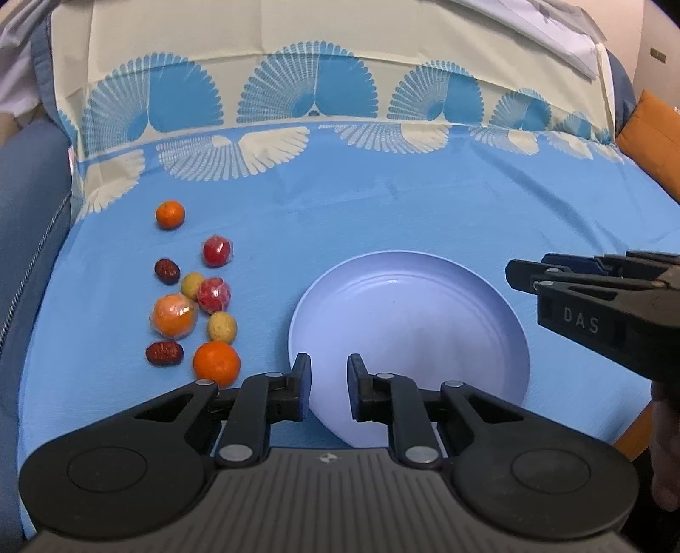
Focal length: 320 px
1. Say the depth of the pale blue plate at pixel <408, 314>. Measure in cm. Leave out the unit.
28.0
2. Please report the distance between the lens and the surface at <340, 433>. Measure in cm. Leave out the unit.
19.2
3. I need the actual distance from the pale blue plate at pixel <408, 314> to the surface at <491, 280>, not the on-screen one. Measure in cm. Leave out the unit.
11.6
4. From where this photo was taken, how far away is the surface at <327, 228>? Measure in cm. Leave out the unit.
36.7
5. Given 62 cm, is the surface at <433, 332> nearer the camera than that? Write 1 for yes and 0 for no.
1
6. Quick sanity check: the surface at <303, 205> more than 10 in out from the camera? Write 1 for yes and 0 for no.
1
